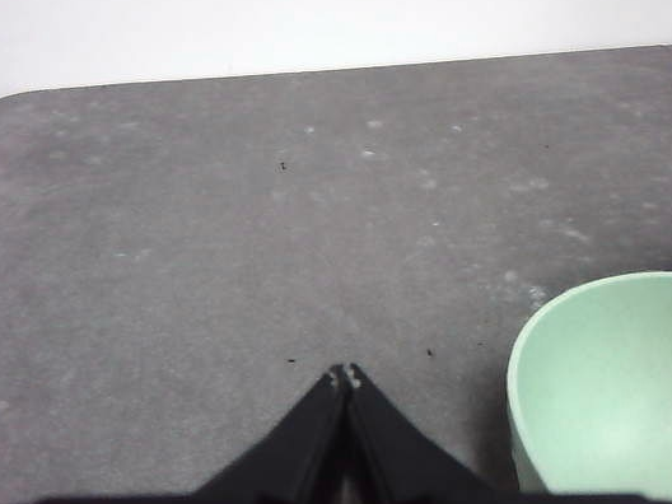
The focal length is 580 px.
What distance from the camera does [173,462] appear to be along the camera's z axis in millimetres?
263

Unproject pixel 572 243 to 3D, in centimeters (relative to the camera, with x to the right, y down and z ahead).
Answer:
(16.1, -0.6, 39.4)

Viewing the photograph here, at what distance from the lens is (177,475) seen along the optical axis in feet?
0.843

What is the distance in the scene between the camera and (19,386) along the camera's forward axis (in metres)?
0.308

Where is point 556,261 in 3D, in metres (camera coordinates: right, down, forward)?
(0.145, 0.006, 0.378)

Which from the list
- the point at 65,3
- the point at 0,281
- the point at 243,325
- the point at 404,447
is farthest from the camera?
the point at 65,3

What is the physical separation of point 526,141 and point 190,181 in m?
0.308

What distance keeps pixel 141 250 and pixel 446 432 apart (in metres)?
0.256

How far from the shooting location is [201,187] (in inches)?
19.47

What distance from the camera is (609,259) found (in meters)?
0.377

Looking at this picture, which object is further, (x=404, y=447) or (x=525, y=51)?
(x=525, y=51)

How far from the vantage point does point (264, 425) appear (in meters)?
0.277

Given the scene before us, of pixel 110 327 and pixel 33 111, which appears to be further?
pixel 33 111

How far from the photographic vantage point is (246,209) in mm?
459

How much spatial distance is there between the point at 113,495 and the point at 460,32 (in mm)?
673

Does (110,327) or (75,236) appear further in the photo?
(75,236)

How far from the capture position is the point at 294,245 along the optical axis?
41.1cm

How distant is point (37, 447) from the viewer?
27.4 cm

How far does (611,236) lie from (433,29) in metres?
0.437

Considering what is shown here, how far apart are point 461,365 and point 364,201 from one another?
7.57 inches

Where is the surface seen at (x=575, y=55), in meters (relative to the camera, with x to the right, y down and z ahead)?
(0.311, -0.255, 0.756)

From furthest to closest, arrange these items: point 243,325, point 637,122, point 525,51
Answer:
point 525,51 → point 637,122 → point 243,325

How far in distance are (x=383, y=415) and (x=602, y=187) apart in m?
0.417
